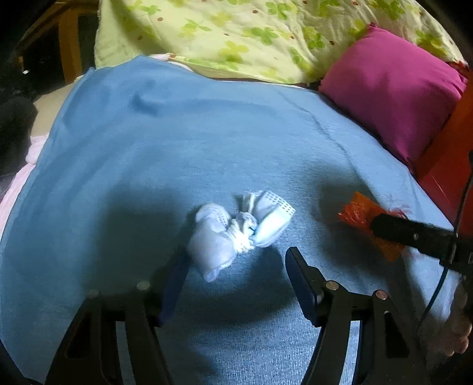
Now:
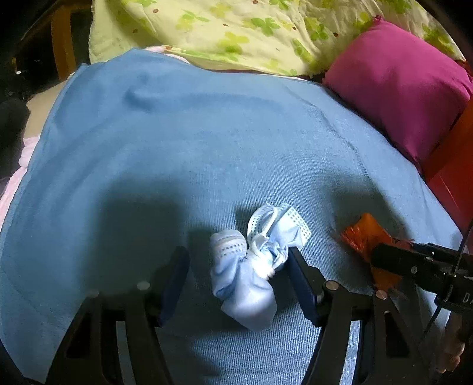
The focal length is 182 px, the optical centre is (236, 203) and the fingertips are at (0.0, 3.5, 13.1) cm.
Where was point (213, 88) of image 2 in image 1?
[213, 95]
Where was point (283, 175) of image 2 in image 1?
[276, 171]
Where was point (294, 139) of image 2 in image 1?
[286, 140]
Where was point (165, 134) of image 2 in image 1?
[168, 135]
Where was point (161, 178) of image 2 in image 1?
[166, 172]
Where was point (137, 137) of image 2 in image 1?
[143, 137]
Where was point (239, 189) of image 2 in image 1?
[236, 182]
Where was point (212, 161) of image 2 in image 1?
[211, 158]
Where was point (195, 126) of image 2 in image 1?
[197, 127]
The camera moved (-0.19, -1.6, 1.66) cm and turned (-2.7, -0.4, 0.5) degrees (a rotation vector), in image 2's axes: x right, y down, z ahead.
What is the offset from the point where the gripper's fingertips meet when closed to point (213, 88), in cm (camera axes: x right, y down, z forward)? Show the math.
Match in image 1: (213, 95)
Lens distortion: too large to triangulate
Estimated depth ~ 26.5 cm
Right of the camera ~ -3.9 cm
Down from the camera ~ -19.5 cm
Offset = (right, down, depth) - fingertips = (-3.9, -19.5, 26.5) - (0.0, 3.5, 13.1) = (-3.9, -23.0, 13.4) cm
Between the fingers? no
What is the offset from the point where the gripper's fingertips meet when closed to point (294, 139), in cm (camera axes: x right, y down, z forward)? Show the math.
Match in image 1: (286, 140)
Lens distortion: small
Without the rotation = (286, 140) rotated by (2.7, 0.4, -0.5) degrees = (288, 130)
Shift in y = 130 - 139 = -9 px, too small to triangulate
Estimated depth ~ 19.4 cm
Right of the camera ~ 6.8 cm
Down from the camera ~ -7.3 cm
Offset = (right, down, depth) - fingertips = (6.8, -7.3, 19.4) - (0.0, 3.5, 13.1) = (6.8, -10.8, 6.3) cm
Between the fingers? no
